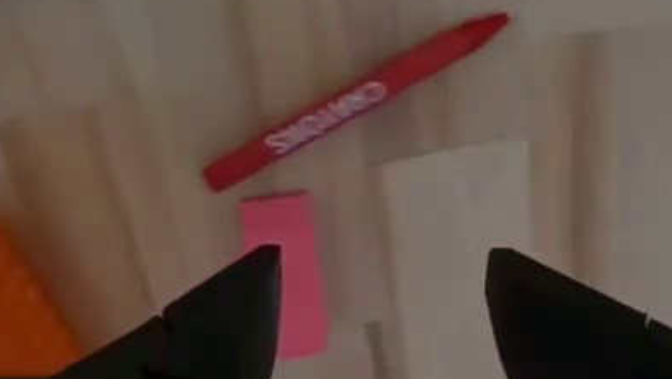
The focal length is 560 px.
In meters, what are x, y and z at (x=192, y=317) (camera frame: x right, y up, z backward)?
(-0.019, -0.017, -0.075)

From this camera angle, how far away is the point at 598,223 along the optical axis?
0.169 metres

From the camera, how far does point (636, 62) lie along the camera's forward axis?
0.151 m

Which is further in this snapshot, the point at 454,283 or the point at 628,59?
the point at 454,283

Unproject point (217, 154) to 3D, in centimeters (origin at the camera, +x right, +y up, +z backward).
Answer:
(-3.1, 0.9, -14.8)

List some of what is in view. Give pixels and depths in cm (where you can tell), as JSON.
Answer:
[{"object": "pink eraser", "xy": [285, 271]}, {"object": "red crayon", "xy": [350, 107], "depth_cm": 14.3}]

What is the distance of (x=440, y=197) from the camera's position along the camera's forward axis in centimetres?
16.0

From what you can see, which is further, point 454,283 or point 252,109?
point 454,283

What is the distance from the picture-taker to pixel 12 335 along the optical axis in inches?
5.54

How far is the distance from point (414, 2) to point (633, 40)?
62 millimetres

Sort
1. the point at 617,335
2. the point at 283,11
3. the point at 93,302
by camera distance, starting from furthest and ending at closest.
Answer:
the point at 93,302, the point at 283,11, the point at 617,335

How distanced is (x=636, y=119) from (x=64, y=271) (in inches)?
6.58

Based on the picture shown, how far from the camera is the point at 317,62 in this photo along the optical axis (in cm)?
14.2

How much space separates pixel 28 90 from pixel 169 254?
2.18 inches

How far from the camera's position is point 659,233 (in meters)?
0.172

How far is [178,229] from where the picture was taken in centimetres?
15.5

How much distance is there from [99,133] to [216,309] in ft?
0.279

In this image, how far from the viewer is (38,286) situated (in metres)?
0.155
